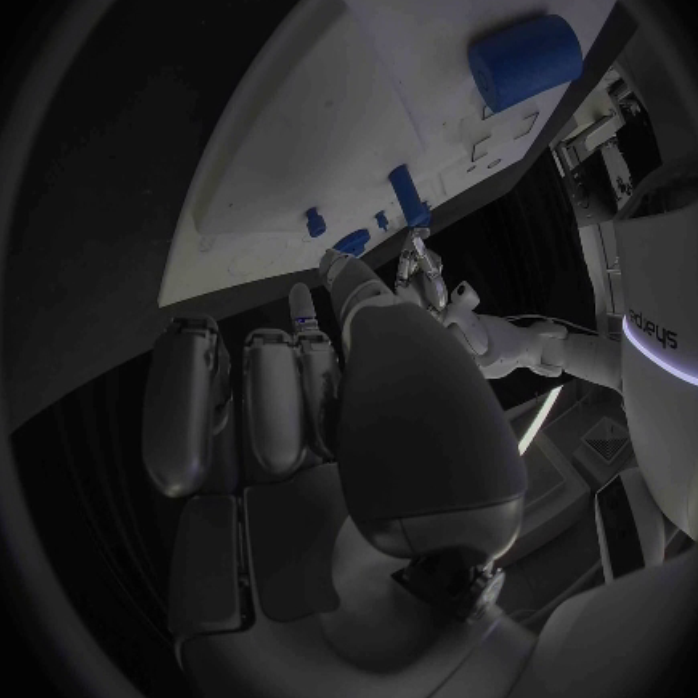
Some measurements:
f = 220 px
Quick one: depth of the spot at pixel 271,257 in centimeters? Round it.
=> 22 centimetres
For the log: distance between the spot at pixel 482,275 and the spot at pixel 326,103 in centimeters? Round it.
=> 131 centimetres
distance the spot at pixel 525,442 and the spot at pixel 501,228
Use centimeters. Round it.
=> 132 centimetres
